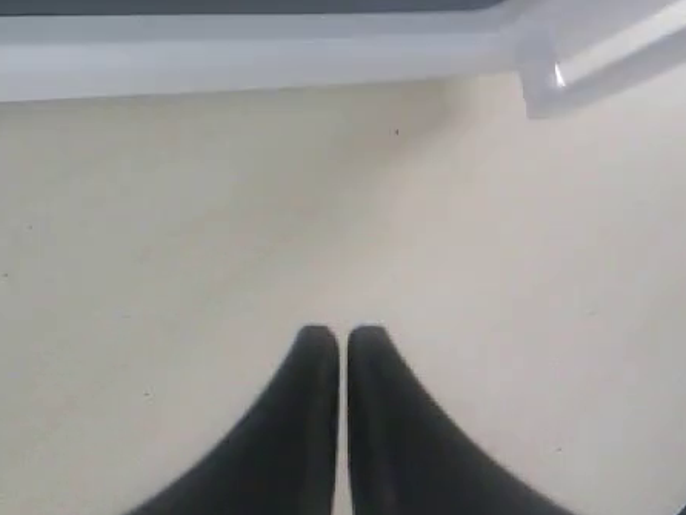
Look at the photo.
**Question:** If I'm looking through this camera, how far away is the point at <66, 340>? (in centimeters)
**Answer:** 32.9 cm

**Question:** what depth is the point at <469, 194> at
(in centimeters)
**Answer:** 40.9 cm

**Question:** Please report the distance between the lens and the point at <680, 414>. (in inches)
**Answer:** 17.1 in

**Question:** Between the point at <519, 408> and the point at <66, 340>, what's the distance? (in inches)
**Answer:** 8.9 in

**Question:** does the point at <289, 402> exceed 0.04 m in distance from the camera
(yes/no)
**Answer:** Yes

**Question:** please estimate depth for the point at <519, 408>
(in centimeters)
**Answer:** 39.9 cm

